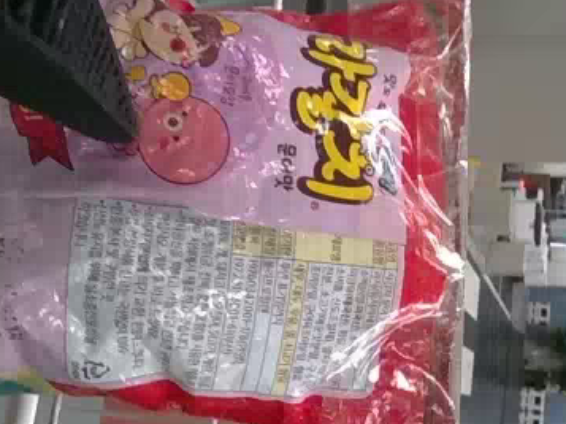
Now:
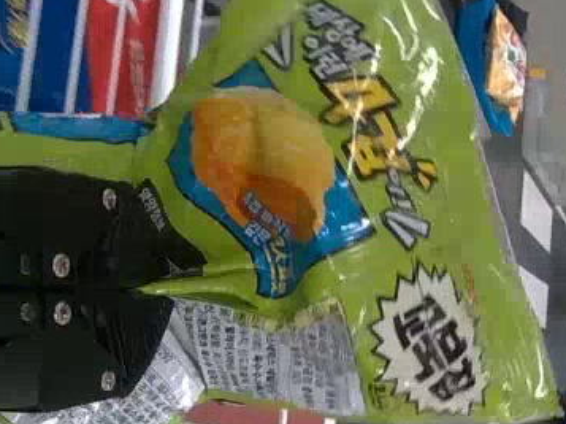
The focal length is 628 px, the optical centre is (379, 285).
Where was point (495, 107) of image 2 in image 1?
hidden
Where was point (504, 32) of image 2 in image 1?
hidden
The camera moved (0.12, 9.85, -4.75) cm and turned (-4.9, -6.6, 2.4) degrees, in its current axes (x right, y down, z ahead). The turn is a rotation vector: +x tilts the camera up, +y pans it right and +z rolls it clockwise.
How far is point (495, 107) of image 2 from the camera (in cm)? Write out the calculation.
In image 1: hidden, so can't triangulate
Estimated depth ≈ 145.7 cm
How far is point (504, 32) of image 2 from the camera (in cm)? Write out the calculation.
In image 1: hidden, so can't triangulate
Estimated depth ≈ 140.2 cm
